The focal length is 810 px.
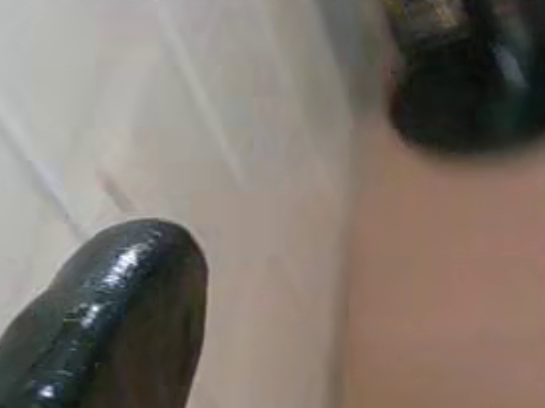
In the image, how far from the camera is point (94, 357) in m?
0.072

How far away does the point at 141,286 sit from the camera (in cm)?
8.5

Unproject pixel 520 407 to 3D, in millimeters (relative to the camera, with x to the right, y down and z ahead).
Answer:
(262, 217, 825)

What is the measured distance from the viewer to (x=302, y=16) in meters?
0.852

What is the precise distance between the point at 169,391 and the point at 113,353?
0.019 metres

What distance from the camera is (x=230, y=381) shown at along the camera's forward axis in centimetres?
58.7

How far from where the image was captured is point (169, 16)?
533 millimetres

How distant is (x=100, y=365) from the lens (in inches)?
2.85

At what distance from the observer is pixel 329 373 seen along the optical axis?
33.70 inches

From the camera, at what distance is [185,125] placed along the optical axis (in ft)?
1.767

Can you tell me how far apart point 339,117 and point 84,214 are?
1.848 feet

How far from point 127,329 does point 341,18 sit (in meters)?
0.948

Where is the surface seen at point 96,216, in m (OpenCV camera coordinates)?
(-0.087, 0.007, 0.429)

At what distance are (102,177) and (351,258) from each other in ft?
1.961

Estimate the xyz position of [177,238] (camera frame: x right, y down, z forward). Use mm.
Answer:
(-11, 4, 98)

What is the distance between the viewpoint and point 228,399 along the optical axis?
1.905 ft
